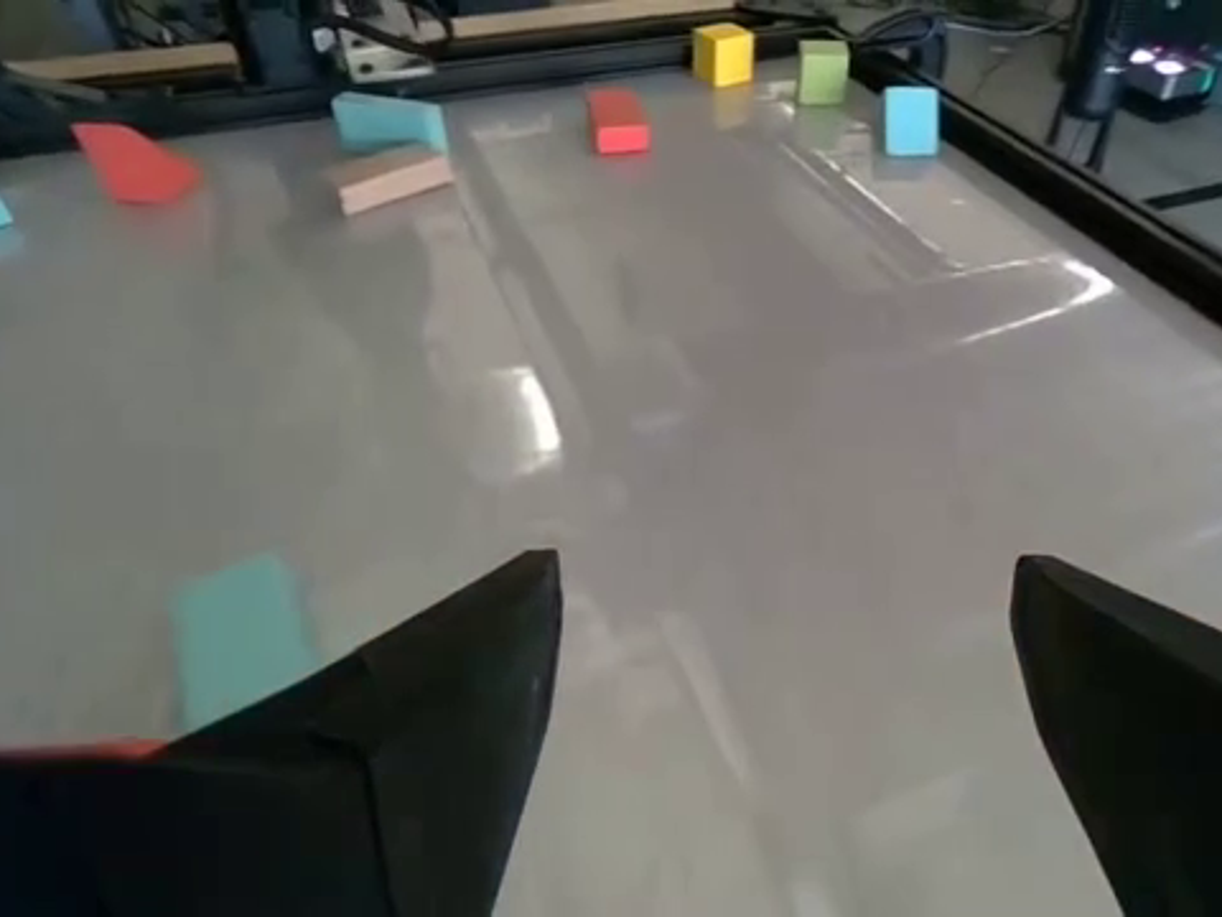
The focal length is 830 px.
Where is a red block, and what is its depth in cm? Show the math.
Position in the image: (143, 174)
Endpoints: (112, 198), (145, 137)
Size in pixels = √((145 - 112)² + (198 - 137)²) = 69 px
Real size ≈ 3.6 cm
Depth = focal length · real size / size in pixels = 830 · 3.6 / 69 = 43.3 cm
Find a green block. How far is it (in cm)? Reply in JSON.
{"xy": [823, 54], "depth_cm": 52.3}
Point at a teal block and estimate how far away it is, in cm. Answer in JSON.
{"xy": [245, 653], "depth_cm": 21.9}
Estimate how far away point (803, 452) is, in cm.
29.9
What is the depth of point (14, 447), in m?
0.297
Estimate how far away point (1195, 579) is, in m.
0.258
